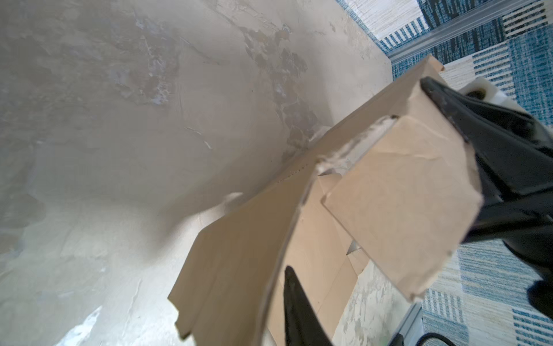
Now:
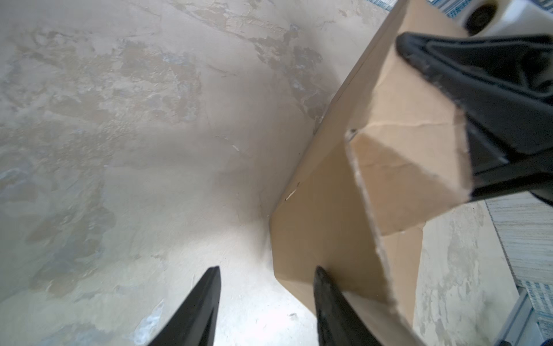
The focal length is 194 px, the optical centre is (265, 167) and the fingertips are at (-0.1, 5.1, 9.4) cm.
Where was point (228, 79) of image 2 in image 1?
[210, 66]
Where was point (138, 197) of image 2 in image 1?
[81, 186]
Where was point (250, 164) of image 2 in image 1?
[221, 165]
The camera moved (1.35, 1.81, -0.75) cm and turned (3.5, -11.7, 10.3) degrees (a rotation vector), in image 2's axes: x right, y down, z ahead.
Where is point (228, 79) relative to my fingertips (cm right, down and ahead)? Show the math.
Match in image 1: (210, 66)
Lens distortion: small
With the camera's turn undone = (210, 66) rotated by (-3.5, 11.7, -10.3) degrees = (237, 92)
Parallax in y = 92 - 79 = 13 px
Pixels from centre = 92 - 167 = -75 px
Depth = (focal length * move down - pixels from centre * move ahead) / parallax = (194 * 1.81 - (-75) * (-0.75)) / 13 = (351.14 - 56.25) / 13 = 294.89 / 13 = 22.7 cm
Right of the camera ≈ -4.3 cm
Down from the camera ≈ -9.6 cm
Offset = (right, down, depth) - fingertips = (-4.3, -9.6, 22.7) - (-0.1, 5.1, 9.4) = (-4.2, -14.7, 13.3) cm
Is that point where the fingertips would close? no
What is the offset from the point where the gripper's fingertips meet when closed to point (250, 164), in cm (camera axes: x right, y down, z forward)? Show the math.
Match in image 1: (221, 165)
Lens distortion: small
With the camera's turn undone = (221, 165) rotated by (-3.5, 11.7, -10.3) degrees = (262, 181)
Parallax in y = 181 - 164 = 17 px
Pixels from centre = 181 - 167 = 14 px
Depth = (focal length * move down - pixels from centre * move ahead) / parallax = (194 * 1.81 - 14 * (-0.75)) / 17 = (351.14 - (-10.5)) / 17 = 361.64 / 17 = 21.3 cm
Right of the camera = (x - centre x) * depth / focal length = (250 - 265) * 21.3 / 194 = -1.6 cm
Down from the camera = (y - centre y) * depth / focal length = (164 - 167) * 21.3 / 194 = -0.3 cm
Offset = (right, down, depth) - fingertips = (-1.6, -0.3, 21.3) - (-0.1, 5.1, 9.4) = (-1.5, -5.4, 11.9) cm
Is that point where the fingertips would close? no
